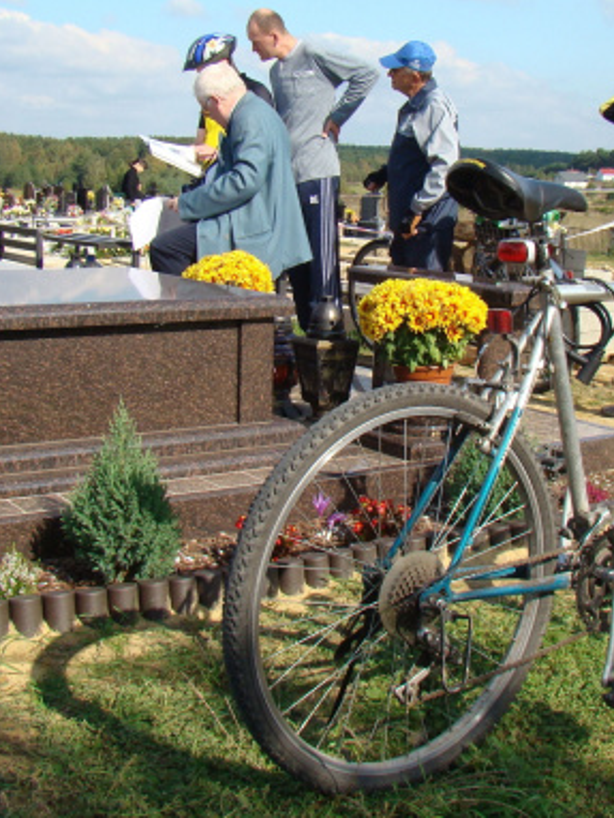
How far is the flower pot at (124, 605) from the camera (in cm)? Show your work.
Opposite edges: (125, 582), (125, 623)
Actual size ~ 12.9 cm
Apparent size = 623 - 582 = 41 px
Focal length ~ 1110 px
Distance from the camera = focal length * actual size / apparent size = 1110 * 12.9 / 41 = 349.2 cm
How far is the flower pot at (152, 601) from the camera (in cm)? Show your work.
Opposite edges: (154, 579), (154, 619)
Actual size ~ 12.6 cm
Apparent size = 619 - 579 = 40 px
Distance from the camera = focal length * actual size / apparent size = 1110 * 12.6 / 40 = 349.6 cm
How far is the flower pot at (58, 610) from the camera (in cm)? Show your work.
Opposite edges: (59, 589), (59, 632)
Actual size ~ 13.1 cm
Apparent size = 632 - 589 = 43 px
Distance from the camera = focal length * actual size / apparent size = 1110 * 13.1 / 43 = 338.2 cm
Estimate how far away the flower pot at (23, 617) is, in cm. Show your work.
Opposite edges: (26, 594), (26, 637)
Actual size ~ 12.6 cm
Apparent size = 637 - 594 = 43 px
Distance from the camera = focal length * actual size / apparent size = 1110 * 12.6 / 43 = 325.3 cm
